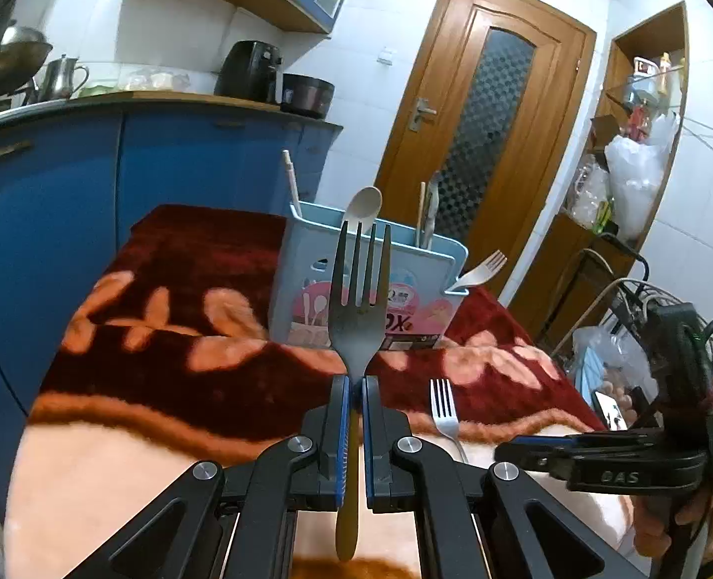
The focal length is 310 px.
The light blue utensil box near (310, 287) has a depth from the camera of 244 mm.
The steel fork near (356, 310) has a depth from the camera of 131 mm.
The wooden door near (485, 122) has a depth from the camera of 1263 mm.
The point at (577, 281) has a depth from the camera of 580 mm.
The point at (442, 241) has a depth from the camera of 327 mm.
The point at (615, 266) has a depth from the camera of 669 mm.
